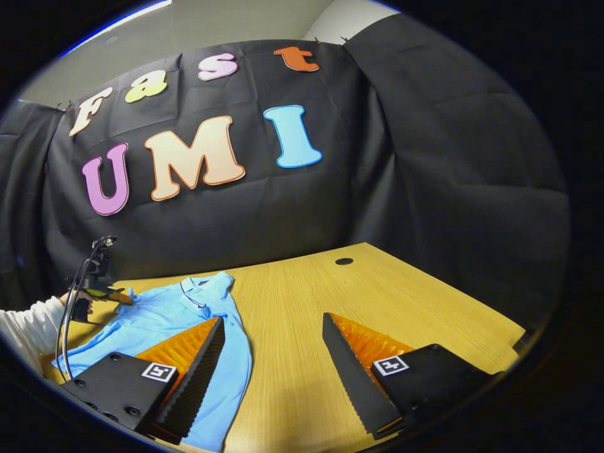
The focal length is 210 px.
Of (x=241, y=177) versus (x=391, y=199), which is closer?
(x=241, y=177)

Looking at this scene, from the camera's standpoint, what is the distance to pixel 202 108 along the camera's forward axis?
1.939 feet

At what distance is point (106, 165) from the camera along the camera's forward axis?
48.1 centimetres

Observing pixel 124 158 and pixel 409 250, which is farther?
pixel 409 250

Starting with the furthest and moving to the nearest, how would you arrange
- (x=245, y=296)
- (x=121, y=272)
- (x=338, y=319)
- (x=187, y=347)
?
(x=121, y=272), (x=245, y=296), (x=338, y=319), (x=187, y=347)

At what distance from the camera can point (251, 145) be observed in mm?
635

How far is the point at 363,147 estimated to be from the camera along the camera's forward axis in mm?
698

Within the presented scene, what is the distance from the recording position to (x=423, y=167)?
607 mm

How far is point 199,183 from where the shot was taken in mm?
611

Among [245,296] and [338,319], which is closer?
[338,319]

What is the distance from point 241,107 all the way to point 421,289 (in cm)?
84.3

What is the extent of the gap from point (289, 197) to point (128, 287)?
72.7cm

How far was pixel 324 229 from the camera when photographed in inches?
28.56

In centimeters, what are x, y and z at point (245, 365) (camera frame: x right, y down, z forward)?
(-6.9, 22.1, 20.8)

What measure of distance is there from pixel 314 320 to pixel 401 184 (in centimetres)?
67.3

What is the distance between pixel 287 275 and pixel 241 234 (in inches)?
9.70

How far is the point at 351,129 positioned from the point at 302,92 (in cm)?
26.1

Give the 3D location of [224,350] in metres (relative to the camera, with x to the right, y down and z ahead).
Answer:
(-0.114, 0.223, 0.244)

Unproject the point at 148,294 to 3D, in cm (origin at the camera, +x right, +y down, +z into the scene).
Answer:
(-47.2, 24.6, 46.2)

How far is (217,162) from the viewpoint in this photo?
0.617 meters

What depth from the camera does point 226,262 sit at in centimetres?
68.4

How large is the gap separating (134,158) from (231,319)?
0.741 m

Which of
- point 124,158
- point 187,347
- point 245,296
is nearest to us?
point 187,347
